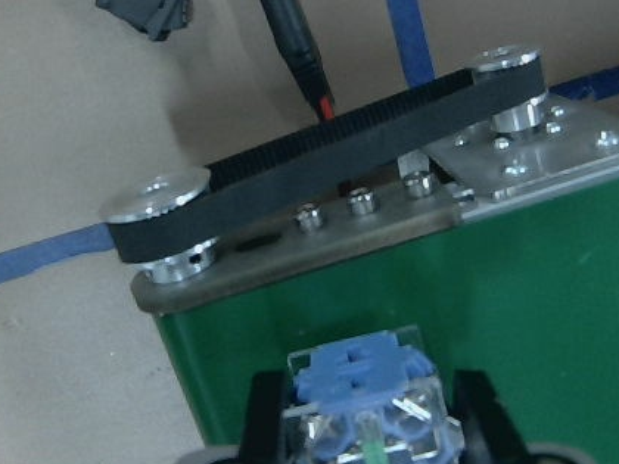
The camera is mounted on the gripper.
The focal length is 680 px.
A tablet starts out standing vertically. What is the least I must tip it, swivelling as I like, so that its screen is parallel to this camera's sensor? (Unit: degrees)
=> roughly 67°
